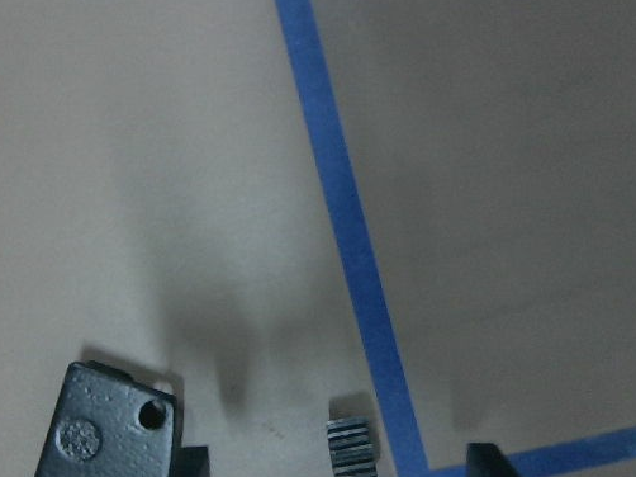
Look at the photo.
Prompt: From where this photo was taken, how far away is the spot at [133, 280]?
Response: 0.184 m

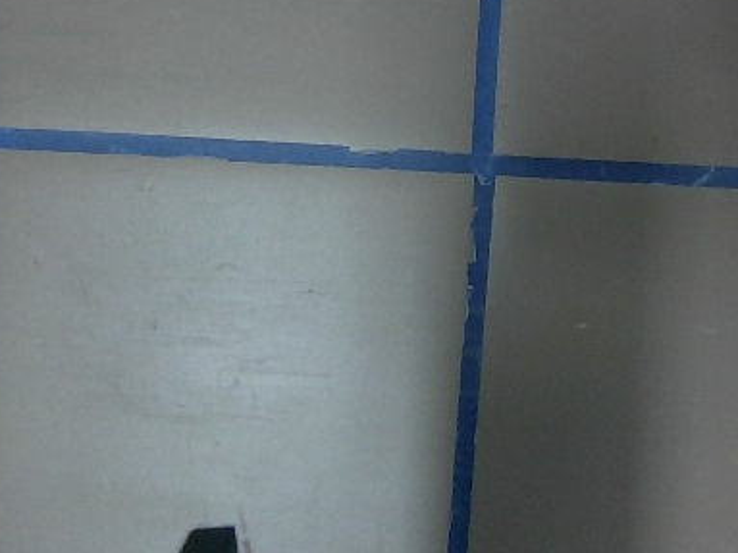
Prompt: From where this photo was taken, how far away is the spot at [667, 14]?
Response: 0.394 m

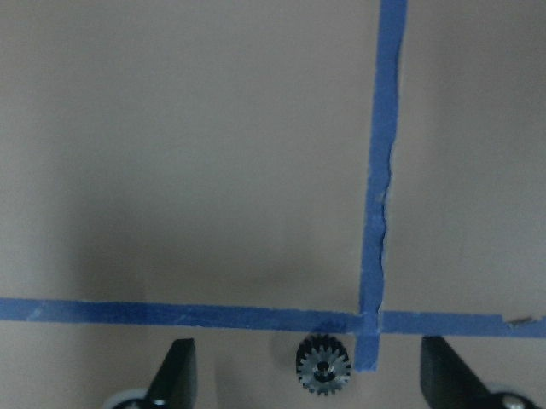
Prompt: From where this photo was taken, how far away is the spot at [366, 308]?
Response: 0.164 m

